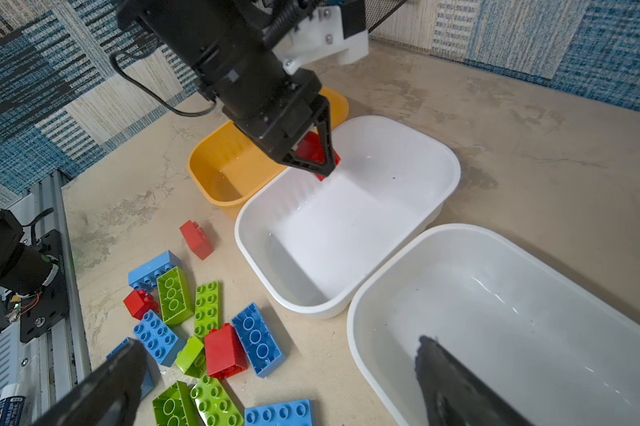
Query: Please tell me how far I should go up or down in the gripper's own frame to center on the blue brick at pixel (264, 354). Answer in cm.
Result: down by 18.2 cm
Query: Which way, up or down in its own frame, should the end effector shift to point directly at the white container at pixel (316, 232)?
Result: down
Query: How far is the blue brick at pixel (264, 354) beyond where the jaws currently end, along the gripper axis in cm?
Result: 13.3 cm
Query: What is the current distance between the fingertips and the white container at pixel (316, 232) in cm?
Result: 28.0 cm
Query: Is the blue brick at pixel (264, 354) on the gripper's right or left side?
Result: left
